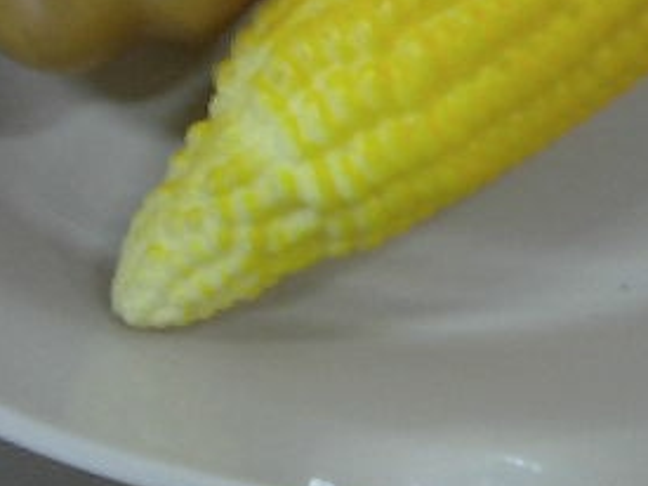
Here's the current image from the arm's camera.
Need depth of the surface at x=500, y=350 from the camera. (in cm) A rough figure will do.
About 17cm.

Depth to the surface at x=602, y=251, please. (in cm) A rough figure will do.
19cm from the camera.

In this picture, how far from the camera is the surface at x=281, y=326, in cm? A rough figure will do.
Looks like 17cm.

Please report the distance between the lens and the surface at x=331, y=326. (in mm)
Maybe 177mm.

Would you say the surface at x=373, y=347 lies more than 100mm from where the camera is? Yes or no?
Yes

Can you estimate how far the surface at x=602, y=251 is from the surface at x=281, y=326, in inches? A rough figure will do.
Just about 2in.

